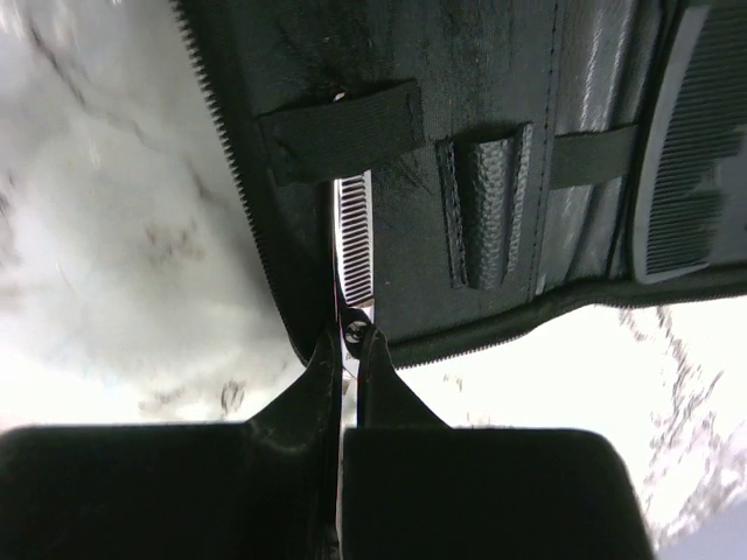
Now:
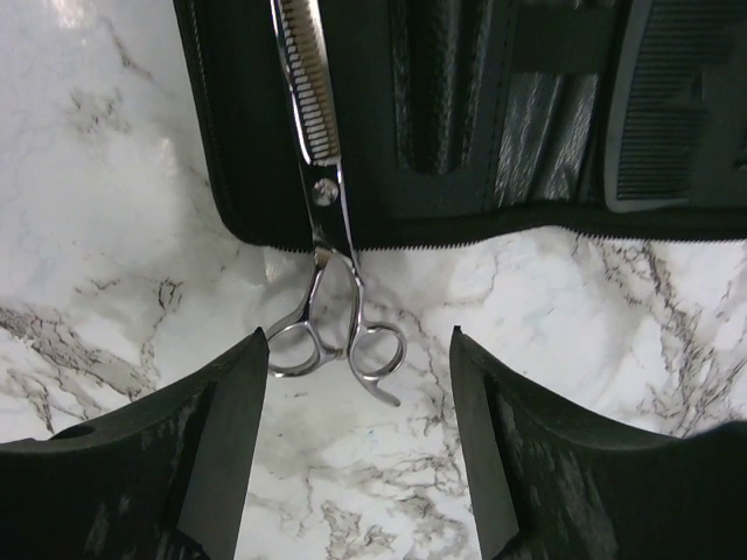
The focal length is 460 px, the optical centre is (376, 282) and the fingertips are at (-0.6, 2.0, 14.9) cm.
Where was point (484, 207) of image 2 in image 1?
[529, 298]
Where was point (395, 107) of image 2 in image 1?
[448, 242]
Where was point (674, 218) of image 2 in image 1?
[695, 281]
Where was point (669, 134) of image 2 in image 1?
[690, 217]
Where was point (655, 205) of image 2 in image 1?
[680, 273]
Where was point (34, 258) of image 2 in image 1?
[99, 383]
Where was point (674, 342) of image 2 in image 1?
[671, 363]
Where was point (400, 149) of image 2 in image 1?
[455, 273]
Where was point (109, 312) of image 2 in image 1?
[173, 418]
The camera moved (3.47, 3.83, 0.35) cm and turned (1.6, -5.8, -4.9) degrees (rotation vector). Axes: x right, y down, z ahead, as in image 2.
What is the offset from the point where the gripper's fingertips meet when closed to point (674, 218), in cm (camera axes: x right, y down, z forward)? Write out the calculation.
In image 1: (695, 281)
Lens distortion: small
Without the rotation = (695, 281) rotated by (-1.6, 5.8, 4.9) degrees = (768, 326)
Disparity in y = 326 − 218 = 108 px
Pixels from centre = 326 − 282 = 44 px
Depth = (focal length × move down − pixels from centre × move ahead) / disparity = (460 × 3.83 − 44 × 0.35) / 108 = (1761.8 − 15.4) / 108 = 1746.4 / 108 = 16.2 cm
Right of the camera ≈ 10.7 cm
Down from the camera ≈ -2.3 cm
From the fingertips = (right, down, depth) − fingertips = (10.7, -2.3, 16.2) − (-0.6, 2.0, 14.9) = (11.3, -4.3, 1.3) cm
Would closing now pinch that exact spot? no
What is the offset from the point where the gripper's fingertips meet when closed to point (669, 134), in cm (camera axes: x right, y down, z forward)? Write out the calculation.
In image 1: (690, 217)
Lens distortion: small
Without the rotation = (690, 217) rotated by (-1.6, 5.8, 4.9) degrees = (767, 257)
Disparity in y = 257 − 134 = 123 px
Pixels from centre = 257 − 282 = -25 px
Depth = (focal length × move down − pixels from centre × move ahead) / disparity = (460 × 3.83 − (-25) × 0.35) / 123 = (1761.8 − (-8.75)) / 123 = 1770.55 / 123 = 14.4 cm
Right of the camera = (x − centre x) × depth / focal length = (669 − 376) × 14.4 / 460 = 9.2 cm
Down from the camera = (y − centre y) × depth / focal length = (134 − 282) × 14.4 / 460 = -4.6 cm
From the fingertips = (right, down, depth) − fingertips = (9.2, -4.6, 14.4) − (-0.6, 2.0, 14.9) = (9.8, -6.6, -0.5) cm
Would closing now pinch that exact spot? no
